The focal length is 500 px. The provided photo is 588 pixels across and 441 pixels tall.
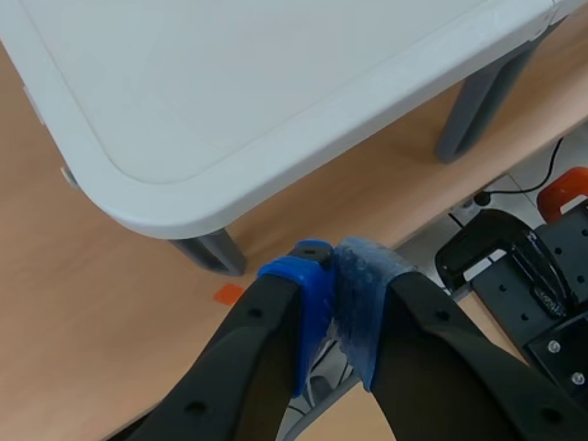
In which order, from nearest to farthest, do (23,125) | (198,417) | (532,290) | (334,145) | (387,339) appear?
(198,417) → (387,339) → (334,145) → (532,290) → (23,125)

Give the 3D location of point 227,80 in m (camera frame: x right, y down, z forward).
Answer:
(-0.036, -0.077, 0.279)

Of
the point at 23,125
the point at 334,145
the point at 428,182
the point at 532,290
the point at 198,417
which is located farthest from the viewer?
the point at 23,125

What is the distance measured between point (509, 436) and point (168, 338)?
44.5 cm

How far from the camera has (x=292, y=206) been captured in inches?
19.53

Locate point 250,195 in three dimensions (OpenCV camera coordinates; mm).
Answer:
(-23, -13, 268)

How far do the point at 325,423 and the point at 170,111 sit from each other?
307mm

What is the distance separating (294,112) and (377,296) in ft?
0.604

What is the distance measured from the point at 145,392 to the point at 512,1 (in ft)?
1.392

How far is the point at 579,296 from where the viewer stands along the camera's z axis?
0.428 metres

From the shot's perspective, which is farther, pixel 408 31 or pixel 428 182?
pixel 428 182

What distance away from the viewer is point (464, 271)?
0.468 meters

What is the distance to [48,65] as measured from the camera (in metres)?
0.283

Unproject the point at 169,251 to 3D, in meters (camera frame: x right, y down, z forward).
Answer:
(-0.124, 0.031, 0.496)

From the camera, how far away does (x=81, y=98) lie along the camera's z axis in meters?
0.279

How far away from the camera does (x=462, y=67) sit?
28.3 cm

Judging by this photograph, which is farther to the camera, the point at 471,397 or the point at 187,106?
the point at 187,106

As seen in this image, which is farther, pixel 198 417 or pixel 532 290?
pixel 532 290

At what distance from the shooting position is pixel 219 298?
1.572ft

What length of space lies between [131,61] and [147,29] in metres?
0.022

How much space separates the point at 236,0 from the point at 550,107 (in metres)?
0.363

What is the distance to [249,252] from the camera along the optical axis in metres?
0.487

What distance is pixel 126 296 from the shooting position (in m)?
0.487
